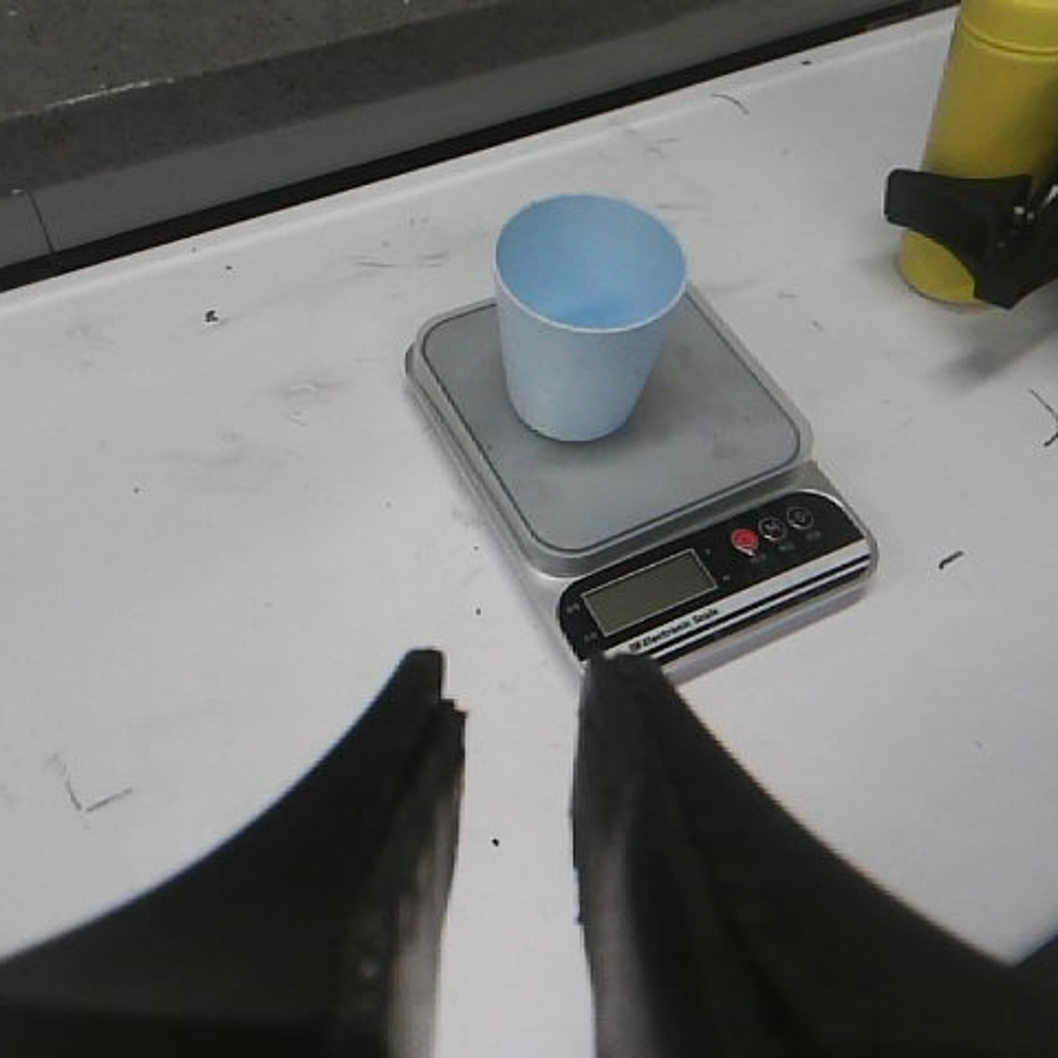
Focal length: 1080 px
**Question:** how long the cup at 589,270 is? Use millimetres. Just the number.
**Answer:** 99

